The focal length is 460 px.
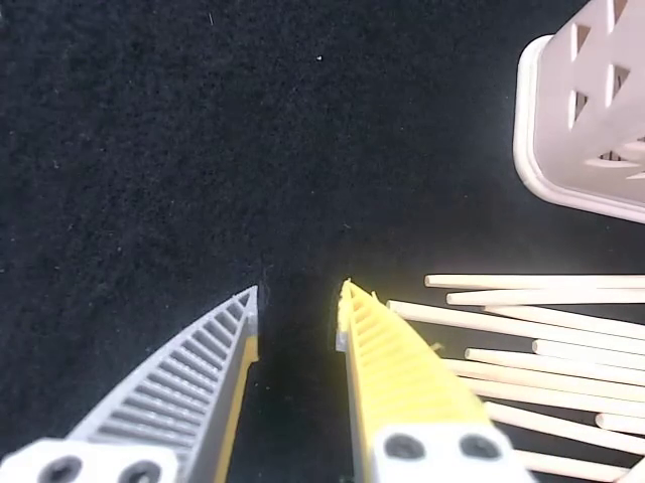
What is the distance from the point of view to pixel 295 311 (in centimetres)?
15.1

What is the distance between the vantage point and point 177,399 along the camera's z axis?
0.089 meters

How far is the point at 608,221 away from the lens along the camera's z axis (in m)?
0.177

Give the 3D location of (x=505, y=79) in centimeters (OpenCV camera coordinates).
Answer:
(7.7, -6.1, 18.2)

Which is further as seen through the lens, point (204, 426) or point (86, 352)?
point (86, 352)

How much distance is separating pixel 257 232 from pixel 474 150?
0.088m

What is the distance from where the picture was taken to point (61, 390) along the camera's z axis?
0.135 metres

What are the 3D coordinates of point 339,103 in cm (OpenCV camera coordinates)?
(1.0, -4.8, 16.8)

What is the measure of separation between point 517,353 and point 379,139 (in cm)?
9.0

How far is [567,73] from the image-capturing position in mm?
150

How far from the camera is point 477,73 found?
0.592 ft

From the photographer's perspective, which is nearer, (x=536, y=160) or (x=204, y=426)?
(x=204, y=426)

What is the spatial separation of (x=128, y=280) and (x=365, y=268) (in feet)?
0.253

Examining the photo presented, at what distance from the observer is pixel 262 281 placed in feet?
0.495

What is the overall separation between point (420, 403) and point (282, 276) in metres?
0.074

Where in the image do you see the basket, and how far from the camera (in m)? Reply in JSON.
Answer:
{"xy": [564, 150], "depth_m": 0.150}

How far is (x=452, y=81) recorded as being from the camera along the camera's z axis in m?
0.178
